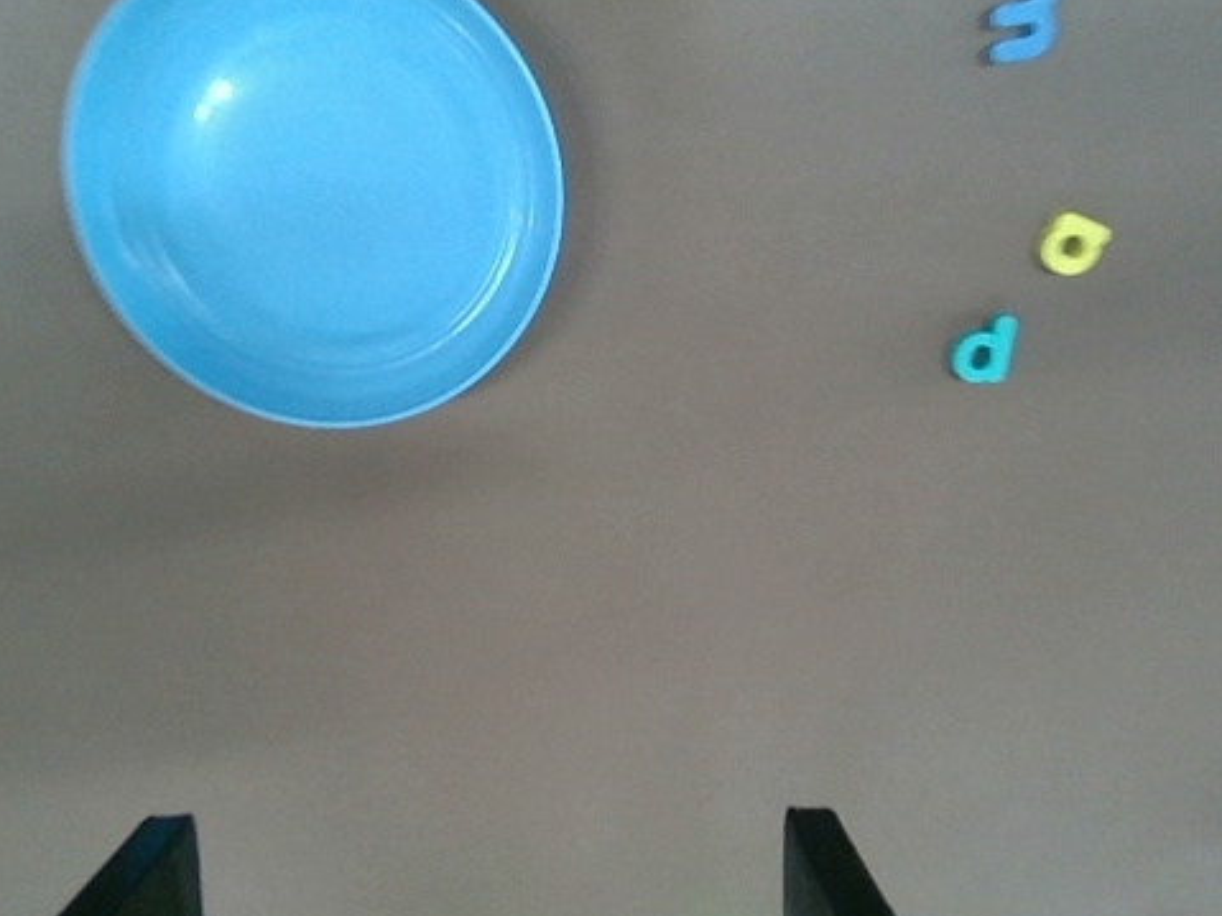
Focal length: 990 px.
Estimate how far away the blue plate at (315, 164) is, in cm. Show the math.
Actual size ≈ 19.7 cm
Edges: (65, 176), (559, 176)
Apparent size = 559 − 65 = 494 px
Depth = focal length × actual size ÷ apparent size = 990 × 19.7 ÷ 494 = 39.5 cm
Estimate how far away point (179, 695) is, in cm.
52.3
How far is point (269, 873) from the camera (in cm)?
57.6
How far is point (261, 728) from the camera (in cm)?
53.4
